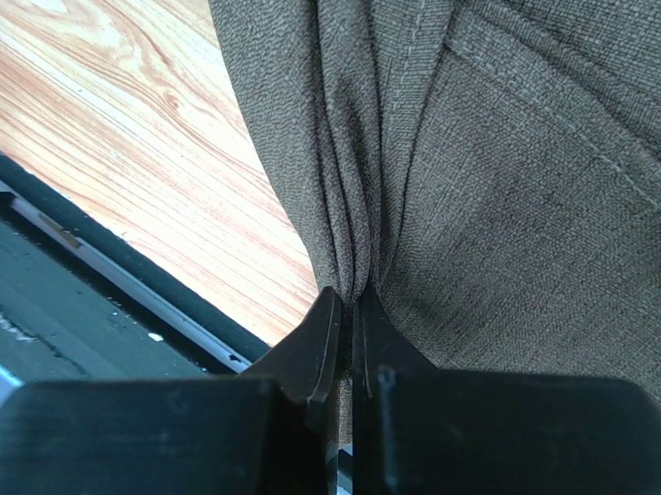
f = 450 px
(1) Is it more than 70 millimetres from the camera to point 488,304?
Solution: Yes
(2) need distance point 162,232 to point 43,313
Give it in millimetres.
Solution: 116 millimetres
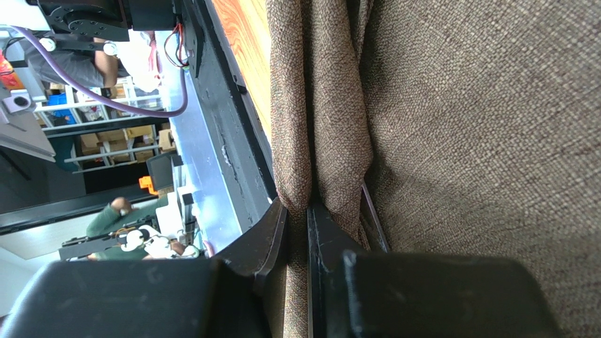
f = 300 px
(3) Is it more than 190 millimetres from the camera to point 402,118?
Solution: No
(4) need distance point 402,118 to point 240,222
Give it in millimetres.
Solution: 278 millimetres
